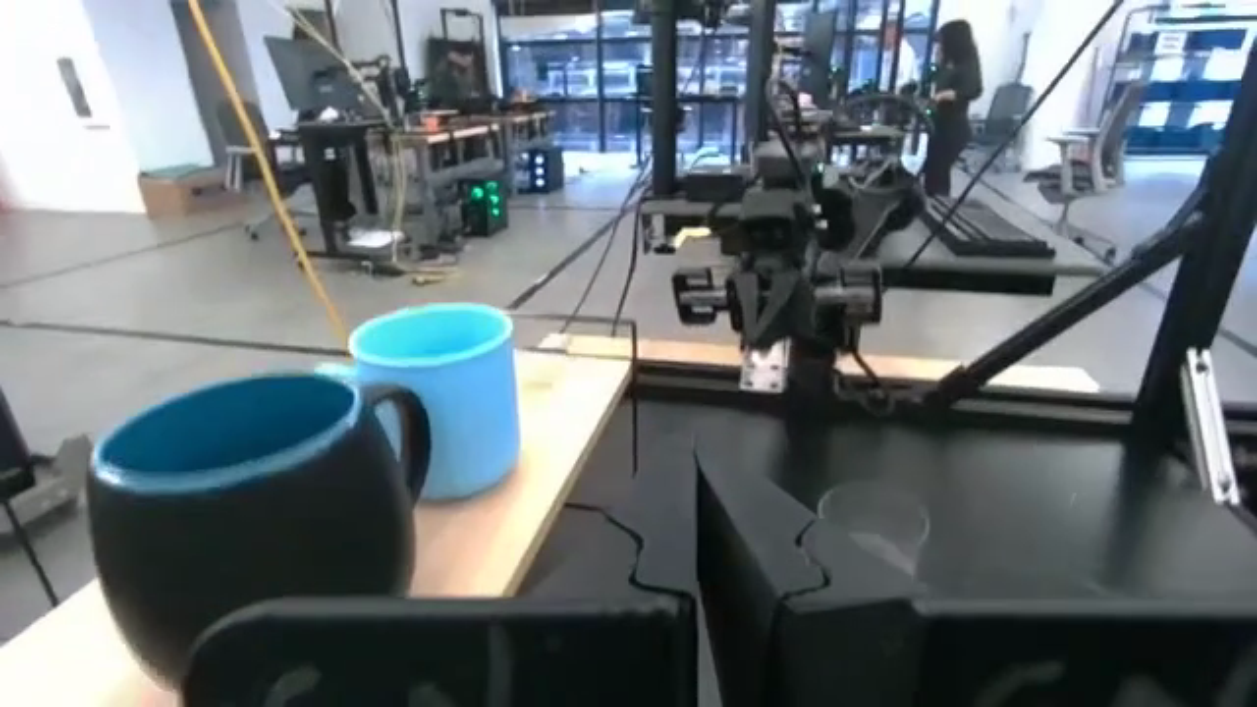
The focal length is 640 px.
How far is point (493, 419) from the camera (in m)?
0.348
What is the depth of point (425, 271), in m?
3.833
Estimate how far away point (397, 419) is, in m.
0.319
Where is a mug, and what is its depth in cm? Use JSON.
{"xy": [248, 499], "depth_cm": 19.4}
